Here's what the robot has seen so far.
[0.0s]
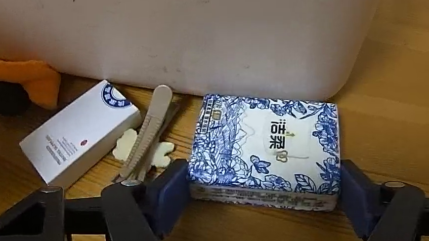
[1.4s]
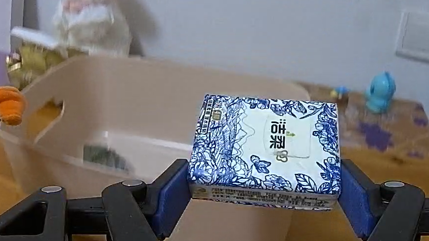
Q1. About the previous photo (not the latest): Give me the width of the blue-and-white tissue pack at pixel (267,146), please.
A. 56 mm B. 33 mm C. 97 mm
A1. A

